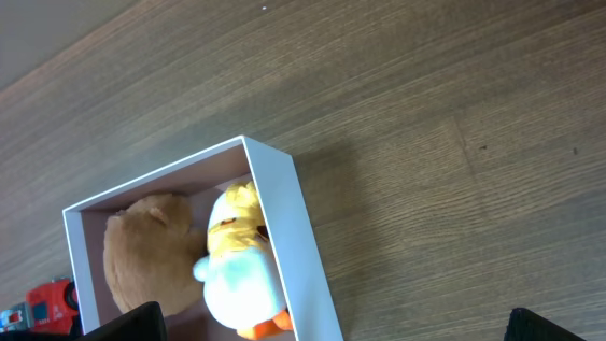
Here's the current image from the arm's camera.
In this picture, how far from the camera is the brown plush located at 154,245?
11.4 in.
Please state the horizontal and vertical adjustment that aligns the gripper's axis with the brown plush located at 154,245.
Left: 6.2 in, down: 3.5 in.
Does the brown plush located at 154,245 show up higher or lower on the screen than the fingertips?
Higher.
